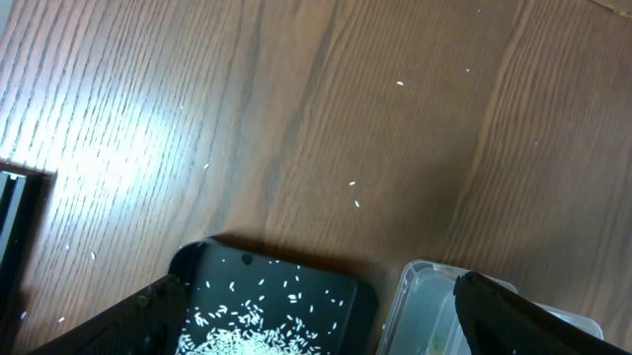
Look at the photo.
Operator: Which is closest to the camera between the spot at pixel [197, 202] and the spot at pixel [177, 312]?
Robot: The spot at pixel [177, 312].
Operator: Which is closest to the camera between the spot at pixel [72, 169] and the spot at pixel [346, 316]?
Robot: The spot at pixel [72, 169].
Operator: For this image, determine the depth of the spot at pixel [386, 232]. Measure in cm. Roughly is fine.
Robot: 34 cm.
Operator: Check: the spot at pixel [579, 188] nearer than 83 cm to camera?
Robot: Yes.
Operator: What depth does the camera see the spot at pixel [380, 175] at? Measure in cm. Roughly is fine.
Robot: 33 cm.
